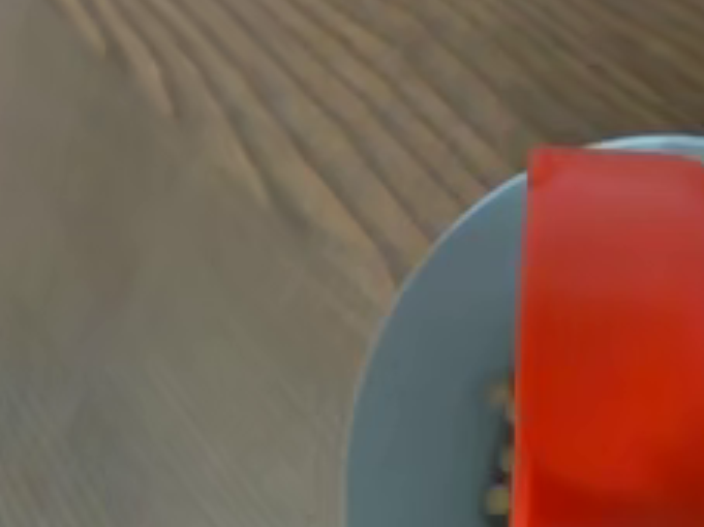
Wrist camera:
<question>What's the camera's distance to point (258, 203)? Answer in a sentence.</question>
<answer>In this image, the depth of point (258, 203) is roughly 36.4 centimetres.</answer>
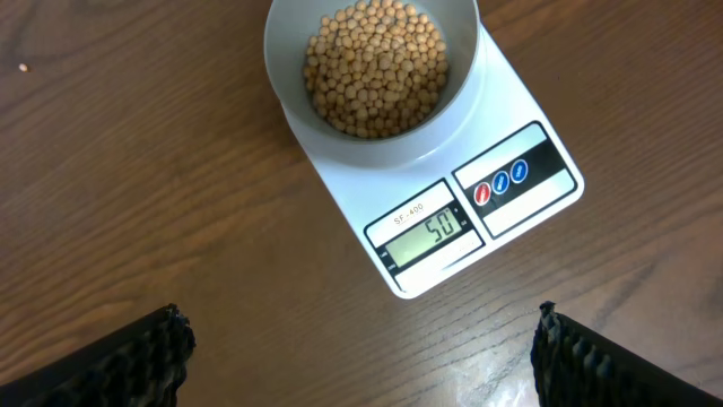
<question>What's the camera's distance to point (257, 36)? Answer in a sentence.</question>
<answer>In this image, the depth of point (257, 36) is roughly 29.9 centimetres.</answer>
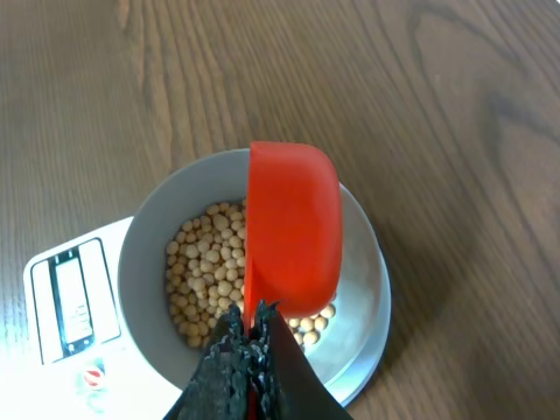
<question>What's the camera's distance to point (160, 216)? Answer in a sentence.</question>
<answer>In this image, the depth of point (160, 216) is roughly 19.3 centimetres.</answer>
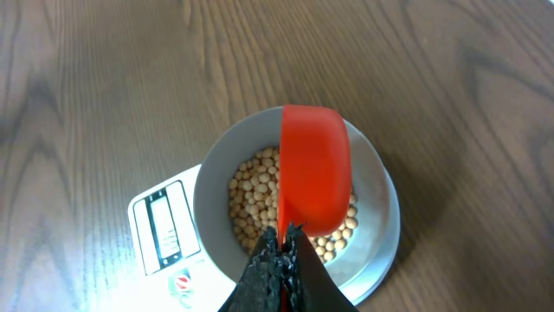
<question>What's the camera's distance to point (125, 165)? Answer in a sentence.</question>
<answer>In this image, the depth of point (125, 165) is roughly 29.6 centimetres.</answer>
